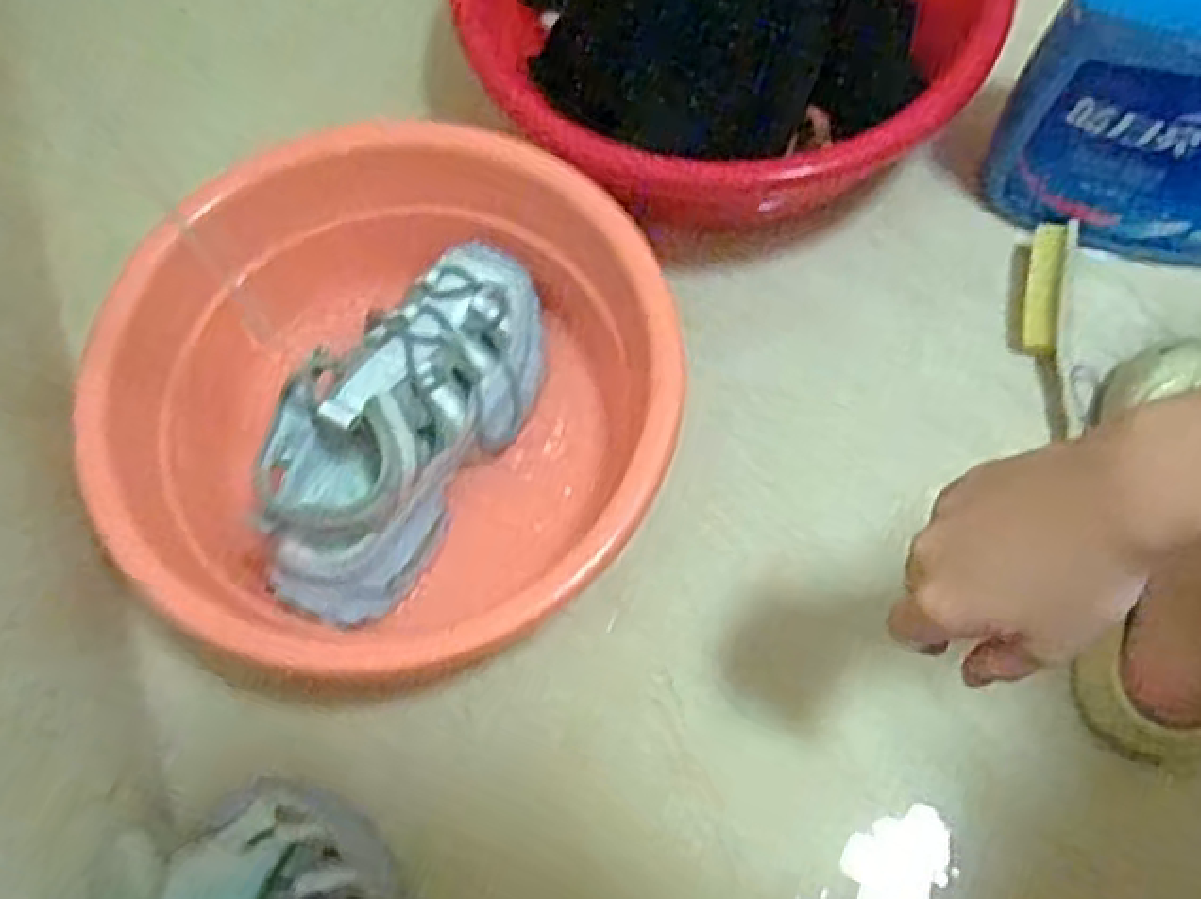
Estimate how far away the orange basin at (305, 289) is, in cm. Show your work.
Endpoints: (73, 404), (684, 404)
True size ≈ 38.2 cm
Size in the image = 684 - 73 = 611 px
Focal length ≈ 1100 px
Depth = focal length * true size / size in the image = 1100 * 38.2 / 611 = 68.8 cm
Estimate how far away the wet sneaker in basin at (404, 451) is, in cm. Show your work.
Endpoints: (511, 256), (275, 597)
True size ≈ 25.9 cm
Size in the image = sqrt((511 - 275)^2 + (597 - 256)^2) = 415 px
Depth = focal length * true size / size in the image = 1100 * 25.9 / 415 = 68.7 cm
